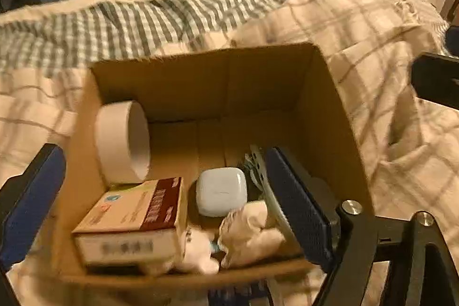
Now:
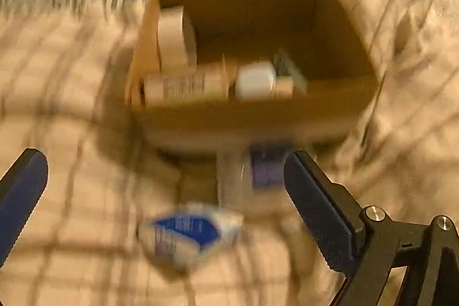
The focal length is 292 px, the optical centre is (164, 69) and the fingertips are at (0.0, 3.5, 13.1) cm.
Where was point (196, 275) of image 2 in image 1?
out of view
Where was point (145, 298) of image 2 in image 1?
out of view
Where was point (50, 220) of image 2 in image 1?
out of view
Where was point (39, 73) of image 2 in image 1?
out of view
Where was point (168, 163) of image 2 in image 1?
[118, 299]
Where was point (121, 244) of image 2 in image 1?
out of view
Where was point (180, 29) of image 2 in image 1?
[125, 136]
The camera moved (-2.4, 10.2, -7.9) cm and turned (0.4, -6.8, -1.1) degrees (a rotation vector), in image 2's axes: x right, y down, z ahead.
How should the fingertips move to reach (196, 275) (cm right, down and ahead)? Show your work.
Match in image 1: out of view, so can't triangulate
Depth by eye ≈ 17.7 cm
Right of the camera ≈ 2.4 cm
Down from the camera ≈ 15.3 cm
From the fingertips = (right, down, depth) - fingertips = (2.4, 15.3, 17.7) - (0.0, 3.5, 13.1) = (2.4, 11.8, 4.6) cm
Would the fingertips close on that exact spot? no
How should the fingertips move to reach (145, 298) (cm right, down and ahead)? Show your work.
Match in image 1: out of view, so can't triangulate
Depth by eye ≈ 14.9 cm
Right of the camera ≈ -1.3 cm
Down from the camera ≈ 15.1 cm
From the fingertips = (right, down, depth) - fingertips = (-1.3, 15.1, 14.9) - (0.0, 3.5, 13.1) = (-1.3, 11.6, 1.8) cm
Would the fingertips close on that exact spot? no
